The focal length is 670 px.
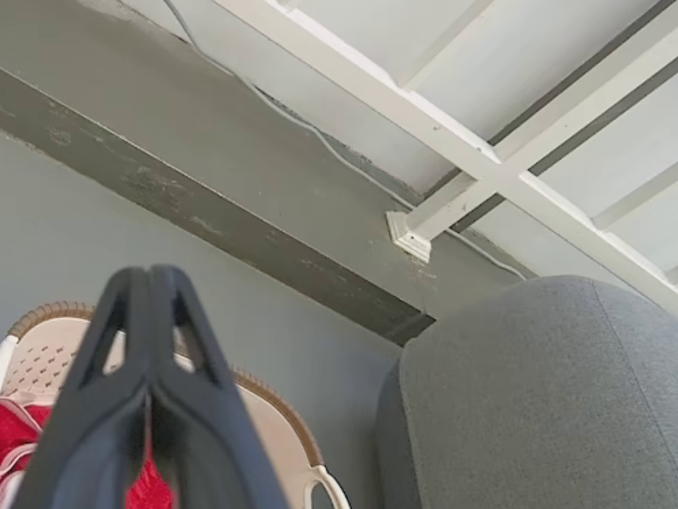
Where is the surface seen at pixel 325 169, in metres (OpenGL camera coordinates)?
(-0.023, 0.134, -1.084)

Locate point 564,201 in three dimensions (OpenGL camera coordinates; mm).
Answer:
(319, 80, -1129)

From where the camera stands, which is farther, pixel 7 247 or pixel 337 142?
pixel 337 142

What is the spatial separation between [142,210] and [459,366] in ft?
1.326

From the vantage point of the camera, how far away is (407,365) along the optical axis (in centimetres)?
81.5

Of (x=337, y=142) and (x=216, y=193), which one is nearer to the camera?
(x=216, y=193)

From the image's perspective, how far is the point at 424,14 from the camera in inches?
44.34

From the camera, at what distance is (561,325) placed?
71.8 cm

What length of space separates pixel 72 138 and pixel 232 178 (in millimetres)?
224

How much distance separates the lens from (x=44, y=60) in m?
0.735

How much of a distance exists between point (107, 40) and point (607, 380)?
0.696m

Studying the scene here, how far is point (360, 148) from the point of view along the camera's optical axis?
1.236 metres

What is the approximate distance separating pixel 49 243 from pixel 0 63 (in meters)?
0.215

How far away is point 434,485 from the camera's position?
700 millimetres

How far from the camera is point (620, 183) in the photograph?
4.341ft

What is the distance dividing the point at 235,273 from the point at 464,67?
22.47 inches

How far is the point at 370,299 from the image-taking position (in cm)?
98.9

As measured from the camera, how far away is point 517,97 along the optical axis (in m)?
1.266

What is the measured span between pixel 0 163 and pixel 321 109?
613 mm

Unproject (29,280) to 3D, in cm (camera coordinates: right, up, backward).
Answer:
(-30.7, -2.6, -62.4)

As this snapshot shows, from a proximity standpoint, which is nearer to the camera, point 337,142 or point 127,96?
point 127,96
